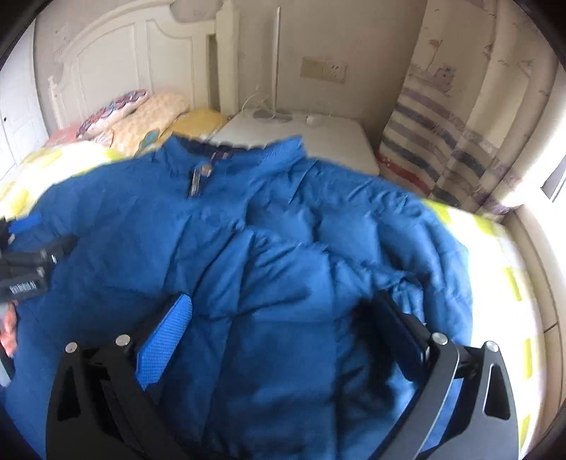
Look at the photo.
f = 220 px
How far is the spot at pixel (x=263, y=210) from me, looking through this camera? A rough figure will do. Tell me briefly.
Estimated at 17 centimeters.

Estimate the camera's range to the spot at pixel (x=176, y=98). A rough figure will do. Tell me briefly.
Maybe 75 centimeters.

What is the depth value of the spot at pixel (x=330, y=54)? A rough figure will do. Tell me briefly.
Approximately 62 centimeters.

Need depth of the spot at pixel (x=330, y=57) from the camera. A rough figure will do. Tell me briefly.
Maybe 62 centimeters.

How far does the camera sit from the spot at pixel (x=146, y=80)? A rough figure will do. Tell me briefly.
I'd estimate 71 centimeters.

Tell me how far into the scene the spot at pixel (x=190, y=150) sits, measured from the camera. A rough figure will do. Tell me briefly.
25 centimeters, roughly.

